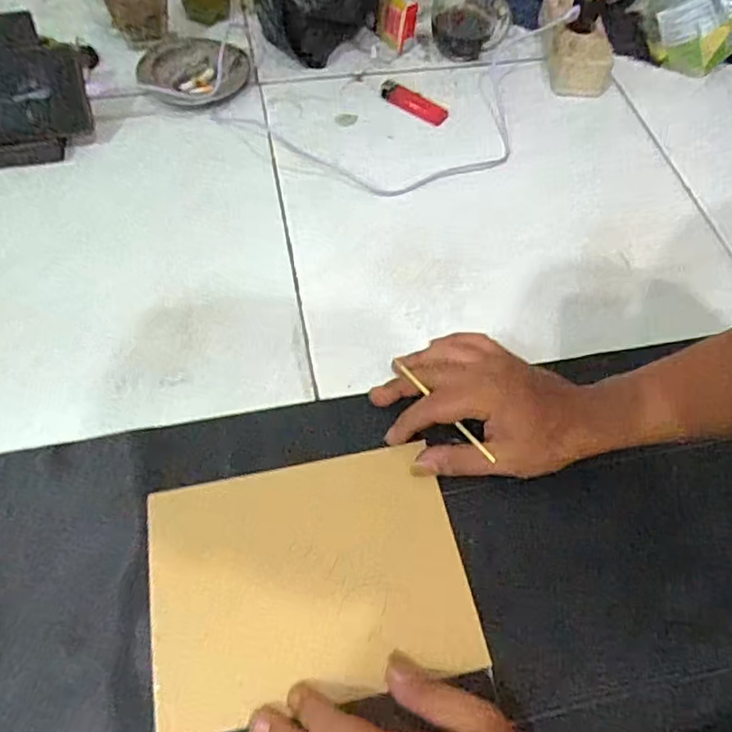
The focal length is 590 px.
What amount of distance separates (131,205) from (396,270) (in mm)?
252

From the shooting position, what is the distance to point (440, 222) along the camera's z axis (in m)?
0.547

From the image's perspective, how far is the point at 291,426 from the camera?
450mm

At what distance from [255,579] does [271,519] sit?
0.040 m

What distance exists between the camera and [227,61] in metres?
0.619

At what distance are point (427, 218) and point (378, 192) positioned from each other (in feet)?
0.177

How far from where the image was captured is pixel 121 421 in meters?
0.429

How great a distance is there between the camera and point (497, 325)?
488 millimetres

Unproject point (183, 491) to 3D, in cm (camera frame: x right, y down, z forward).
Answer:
(-12.4, 8.5, 40.1)

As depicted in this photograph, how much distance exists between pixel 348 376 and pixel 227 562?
16.1cm

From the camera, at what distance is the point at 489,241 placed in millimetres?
540

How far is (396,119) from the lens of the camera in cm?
60.5

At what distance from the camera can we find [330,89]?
0.622 metres

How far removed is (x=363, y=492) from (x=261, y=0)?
50.4 centimetres

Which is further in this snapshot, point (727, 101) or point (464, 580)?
point (727, 101)

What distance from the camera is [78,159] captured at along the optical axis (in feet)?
1.833

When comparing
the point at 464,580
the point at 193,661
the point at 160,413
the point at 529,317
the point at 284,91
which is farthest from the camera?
the point at 284,91

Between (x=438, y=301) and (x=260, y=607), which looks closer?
(x=260, y=607)

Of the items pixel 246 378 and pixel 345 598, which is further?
pixel 246 378

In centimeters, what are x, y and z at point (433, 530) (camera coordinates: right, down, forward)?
(4.6, 11.3, 40.5)

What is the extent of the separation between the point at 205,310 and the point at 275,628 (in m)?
0.248

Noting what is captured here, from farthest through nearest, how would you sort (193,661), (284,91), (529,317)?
(284,91)
(529,317)
(193,661)

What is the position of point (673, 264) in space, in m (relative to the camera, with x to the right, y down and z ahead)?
(0.280, -0.092, 0.536)
